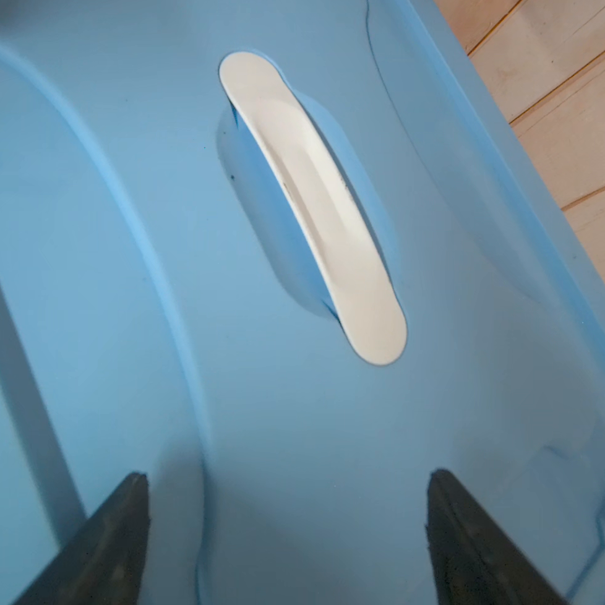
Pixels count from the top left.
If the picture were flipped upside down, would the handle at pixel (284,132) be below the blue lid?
Yes.

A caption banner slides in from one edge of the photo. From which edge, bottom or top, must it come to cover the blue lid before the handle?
Bottom.

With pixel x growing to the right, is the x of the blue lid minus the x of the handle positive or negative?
Negative.

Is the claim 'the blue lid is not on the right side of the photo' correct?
Yes.

